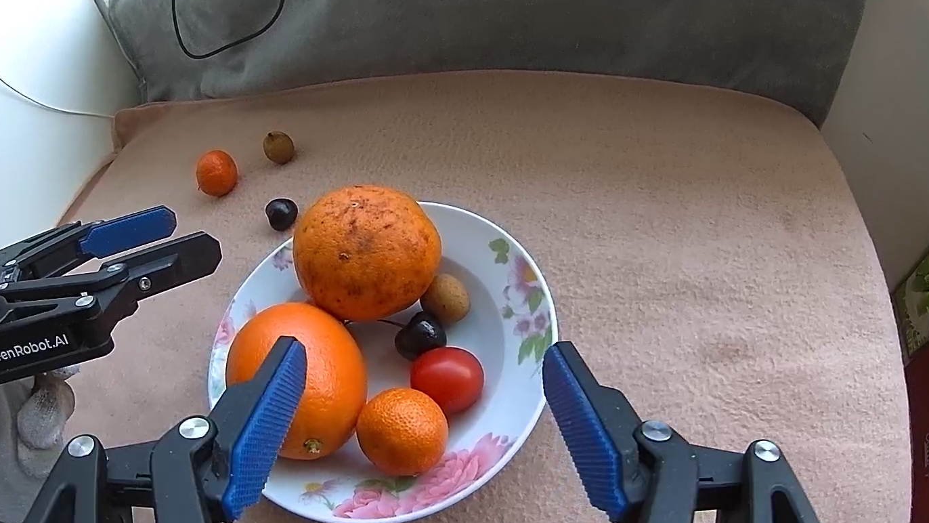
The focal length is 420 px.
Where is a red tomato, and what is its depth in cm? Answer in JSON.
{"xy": [447, 379], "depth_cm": 17.2}
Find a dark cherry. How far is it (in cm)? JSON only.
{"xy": [420, 335], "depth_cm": 19.6}
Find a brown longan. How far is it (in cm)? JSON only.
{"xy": [445, 298], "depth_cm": 20.3}
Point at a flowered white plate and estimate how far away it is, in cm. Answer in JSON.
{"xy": [513, 311], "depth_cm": 19.5}
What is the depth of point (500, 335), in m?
0.19
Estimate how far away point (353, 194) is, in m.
0.20
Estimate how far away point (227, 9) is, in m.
0.34
